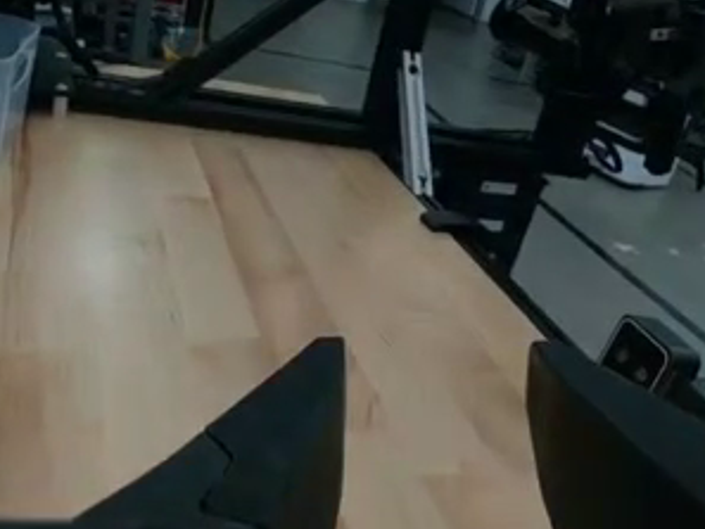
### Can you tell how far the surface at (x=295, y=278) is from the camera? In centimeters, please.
51

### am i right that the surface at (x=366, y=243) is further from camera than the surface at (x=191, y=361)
yep

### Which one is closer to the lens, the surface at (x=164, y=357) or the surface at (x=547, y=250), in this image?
surface at (x=164, y=357)

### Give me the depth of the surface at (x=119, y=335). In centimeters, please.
41

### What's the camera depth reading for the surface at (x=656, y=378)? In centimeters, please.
43

